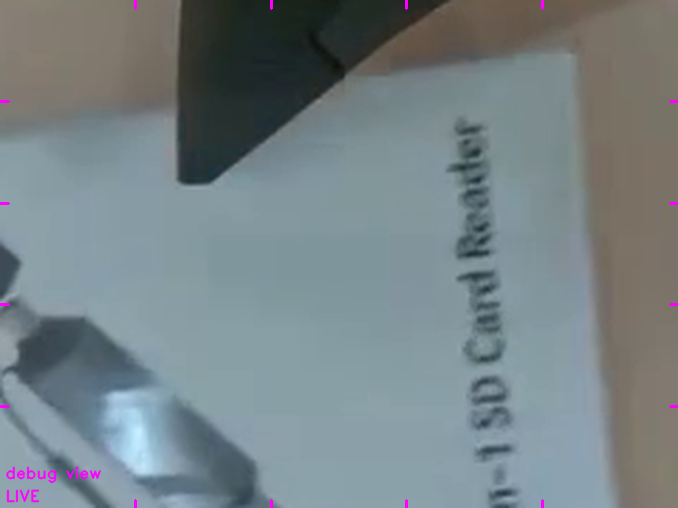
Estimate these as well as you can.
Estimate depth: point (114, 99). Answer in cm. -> Point (114, 99) is at a depth of 13.2 cm.
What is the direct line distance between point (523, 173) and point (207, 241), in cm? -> Taking depth into account, point (523, 173) and point (207, 241) are 4.2 cm apart.
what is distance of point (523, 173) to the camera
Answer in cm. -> The range from the camera to point (523, 173) is 12.4 cm.
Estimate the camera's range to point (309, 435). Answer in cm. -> The camera depth at point (309, 435) is 12.4 cm.
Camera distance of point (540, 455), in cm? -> By my estimate, point (540, 455) is 12.0 cm from the camera.
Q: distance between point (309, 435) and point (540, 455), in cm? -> Point (309, 435) and point (540, 455) sit about 2.9 cm from each other.
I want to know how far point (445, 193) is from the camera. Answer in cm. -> Looking through the camera, point (445, 193) is about 12.5 cm away.
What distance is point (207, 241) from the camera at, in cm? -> The z-distance from the camera to point (207, 241) is 12.8 cm.
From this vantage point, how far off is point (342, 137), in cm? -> The camera sees point (342, 137) at a depth of 12.6 cm.
